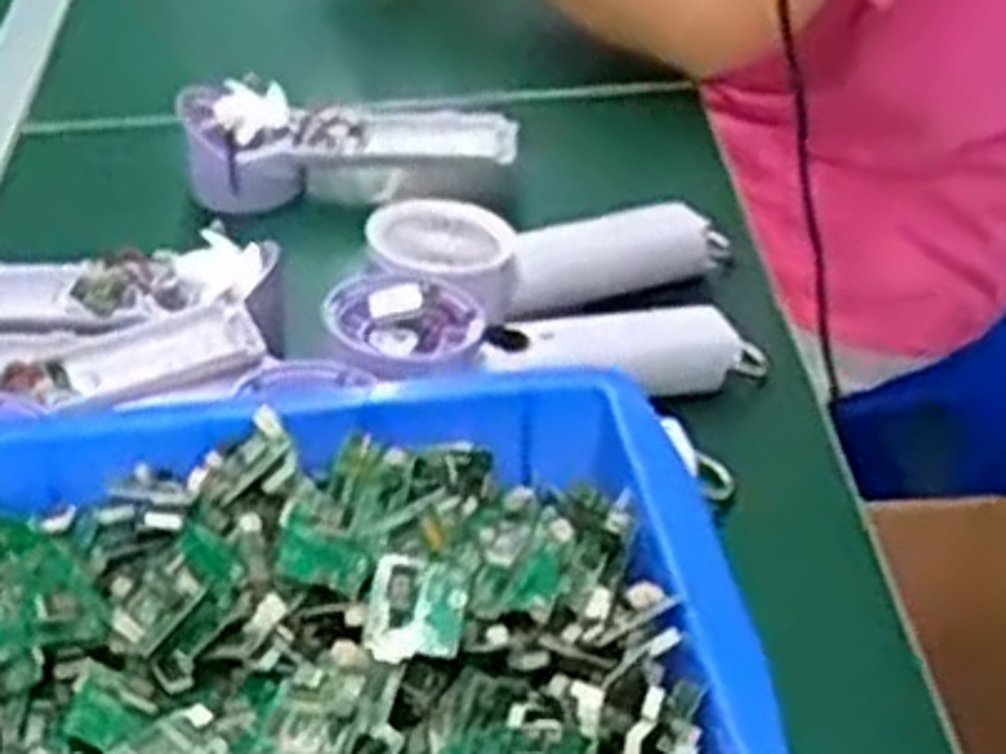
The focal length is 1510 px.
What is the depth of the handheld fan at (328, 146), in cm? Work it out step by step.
Endpoints: (183, 148), (517, 148)
Actual size: about 17.9 cm
Size in pixels = 517 - 183 = 334 px
Depth = focal length * actual size / size in pixels = 1510 * 17.9 / 334 = 80.9 cm
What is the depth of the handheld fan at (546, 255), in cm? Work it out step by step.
Endpoints: (365, 248), (730, 253)
Actual size: about 16.5 cm
Size in pixels = sqrt((730 - 365)^2 + (253 - 248)^2) = 365 px
Depth = focal length * actual size / size in pixels = 1510 * 16.5 / 365 = 68.3 cm
